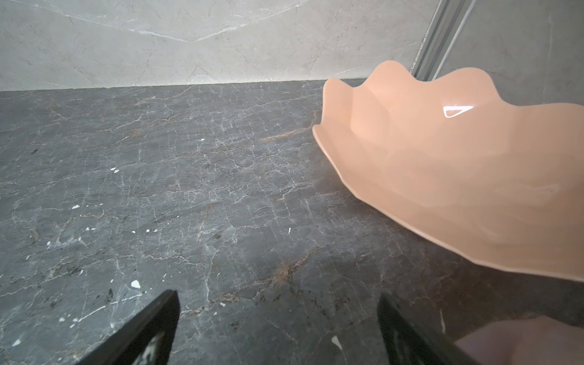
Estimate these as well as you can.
sideways offset of the peach scalloped plate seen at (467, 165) from fingertips:
Right 21.3 cm
jaw tips to the peach scalloped plate forward along the approach axis:
14.7 cm
